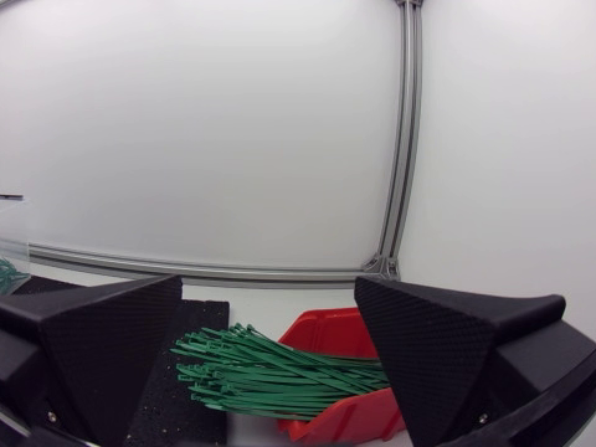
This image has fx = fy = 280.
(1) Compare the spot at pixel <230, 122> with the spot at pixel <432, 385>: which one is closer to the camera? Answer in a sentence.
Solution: Looking at the spot at pixel <230, 122> and the spot at pixel <432, 385>, what sits nearer the lens is the spot at pixel <432, 385>.
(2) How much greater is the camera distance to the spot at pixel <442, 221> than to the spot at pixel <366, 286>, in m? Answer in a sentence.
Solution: From the viewpoint, the spot at pixel <442, 221> is farther than the spot at pixel <366, 286> by approximately 0.408m.
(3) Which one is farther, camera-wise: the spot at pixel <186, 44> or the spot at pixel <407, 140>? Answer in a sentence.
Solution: Comparing how far the spot at pixel <186, 44> and the spot at pixel <407, 140> are from the camera, the farther is the spot at pixel <407, 140>.
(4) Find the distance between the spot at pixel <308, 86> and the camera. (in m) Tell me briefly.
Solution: The depth at the spot at pixel <308, 86> is 0.552m.
